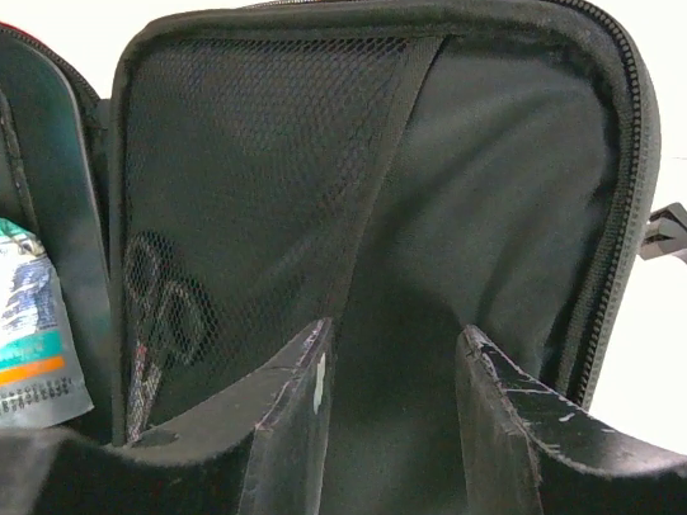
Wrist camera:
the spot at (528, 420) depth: 80 millimetres.
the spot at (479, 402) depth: 100 millimetres.
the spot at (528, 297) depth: 139 millimetres.
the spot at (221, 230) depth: 209 millimetres.
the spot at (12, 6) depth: 302 millimetres.
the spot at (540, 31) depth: 130 millimetres.
